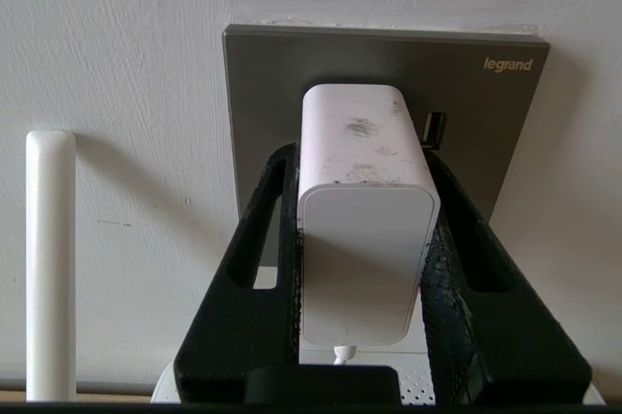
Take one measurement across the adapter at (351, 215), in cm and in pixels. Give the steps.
Real size ~ 3.0 cm
Edge pixels: (297, 213), (437, 219)
Size in pixels = sqrt((437 - 297)**2 + (219 - 213)**2) = 140 px
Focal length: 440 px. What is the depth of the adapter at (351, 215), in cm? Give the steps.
Depth = focal length * real size / size in pixels = 440 * 3.0 / 140 = 9.4 cm
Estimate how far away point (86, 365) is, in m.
0.232
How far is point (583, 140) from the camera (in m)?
0.140
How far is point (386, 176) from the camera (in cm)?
9.3
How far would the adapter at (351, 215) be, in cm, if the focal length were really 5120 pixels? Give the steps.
Depth = focal length * real size / size in pixels = 5120 * 3.0 / 140 = 109.7 cm
